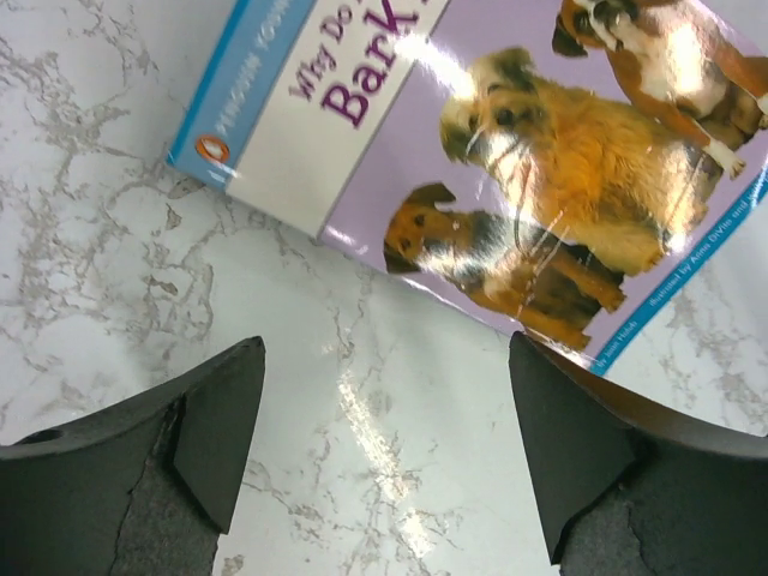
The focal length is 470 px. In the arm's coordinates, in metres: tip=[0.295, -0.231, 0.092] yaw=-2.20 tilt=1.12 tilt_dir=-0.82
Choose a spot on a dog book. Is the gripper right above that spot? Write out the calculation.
Dog book: pixel (540, 161)
Spot straight below the gripper: (325, 361)
Offset right in the image ~ 0.068 m
Offset up in the image ~ 0.077 m
Image right, in the arm's axes = (cos(yaw), sin(yaw)) = (cos(-2.20), sin(-2.20)) = (-0.589, -0.808)
Image up, in the arm's axes = (-sin(yaw), cos(yaw)) = (0.808, -0.589)
Move = offset right * image right + offset up * image up = 0.068 * (-0.589, -0.808) + 0.077 * (0.808, -0.589) = (0.022, -0.100) m
New position = tip + move = (0.295, -0.231) + (0.022, -0.100) = (0.317, -0.331) m
Length of the move = sqrt(0.022**2 + (-0.100)**2) = 0.102 m
Lined up (within 0.02 m)? 0.102 >= 0.02, so no
